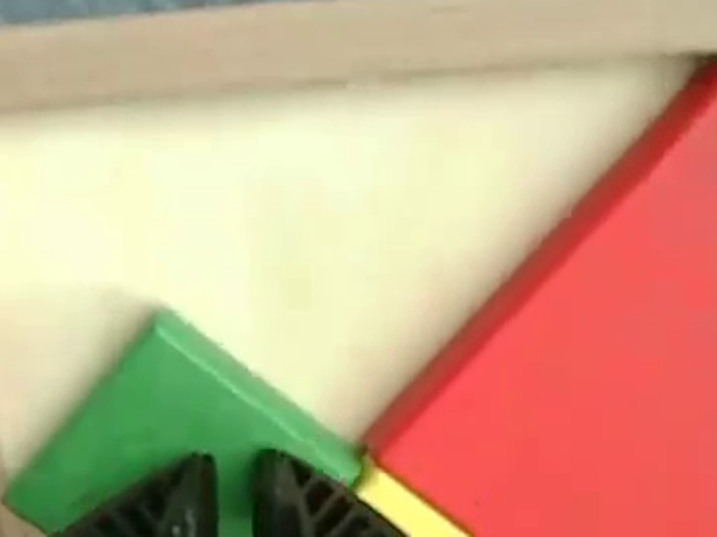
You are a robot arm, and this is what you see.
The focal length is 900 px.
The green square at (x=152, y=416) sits 0.12 metres from the camera.
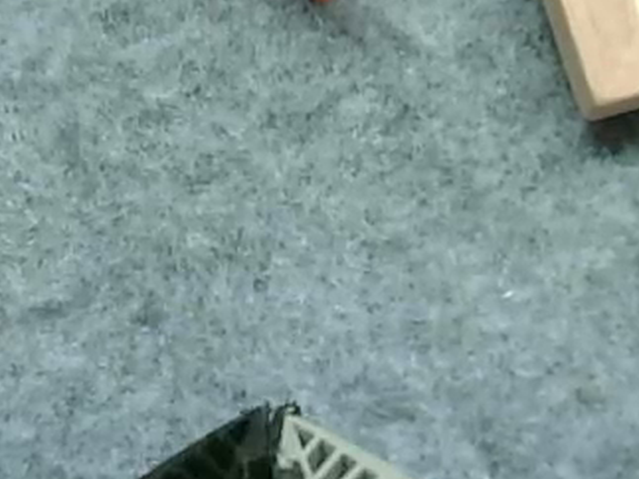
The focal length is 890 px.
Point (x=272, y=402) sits 0.13 metres from the camera.
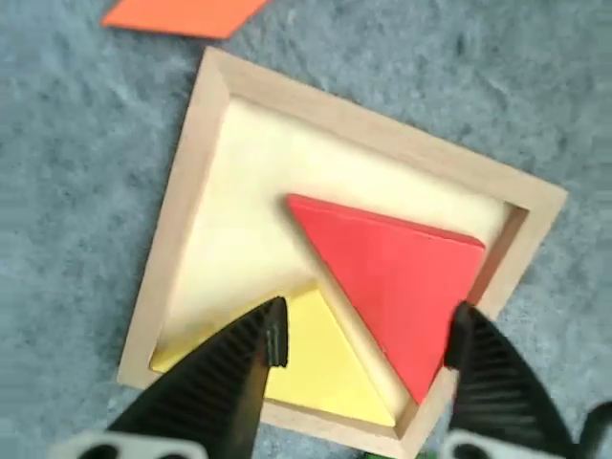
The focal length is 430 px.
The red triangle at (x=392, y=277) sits 0.15 metres from the camera.
